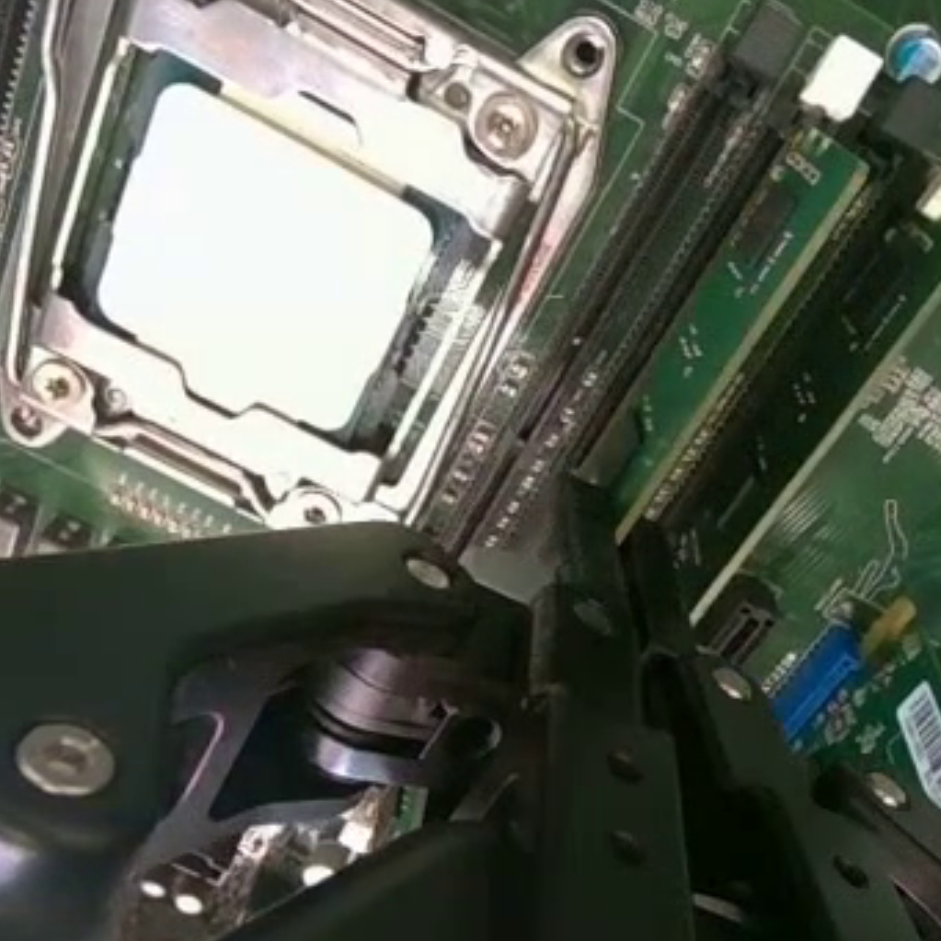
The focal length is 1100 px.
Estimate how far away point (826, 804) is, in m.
0.120
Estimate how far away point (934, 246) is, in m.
0.136
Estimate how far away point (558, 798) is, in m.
0.088
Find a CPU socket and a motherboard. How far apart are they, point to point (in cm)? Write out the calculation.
CPU socket: pixel (302, 202), depth: about 15.6 cm
Motherboard: pixel (649, 271), depth: about 16.2 cm
Gap across the image: about 5.1 cm
Depth gap = 16.2 - 15.6 = 0.6 cm
Straight-line distance = sqrt(gap across the image^2 + depth gap^2) = sqrt(5.1^2 + 0.6^2) = 5.1 cm
